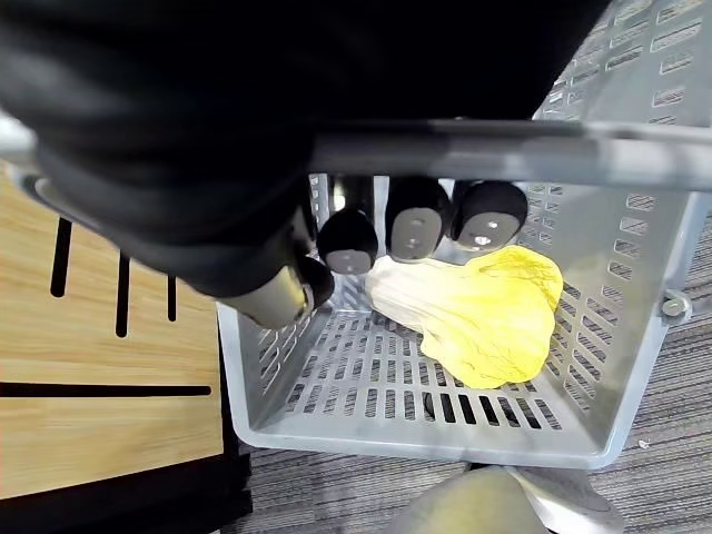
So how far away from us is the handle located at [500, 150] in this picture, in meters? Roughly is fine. 0.07 m
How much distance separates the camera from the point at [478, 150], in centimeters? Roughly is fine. 7 cm
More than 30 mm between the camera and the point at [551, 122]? yes
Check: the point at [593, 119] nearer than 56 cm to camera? yes
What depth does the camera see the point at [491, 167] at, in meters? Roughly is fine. 0.07 m
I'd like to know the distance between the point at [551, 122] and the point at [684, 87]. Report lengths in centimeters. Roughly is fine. 18 cm
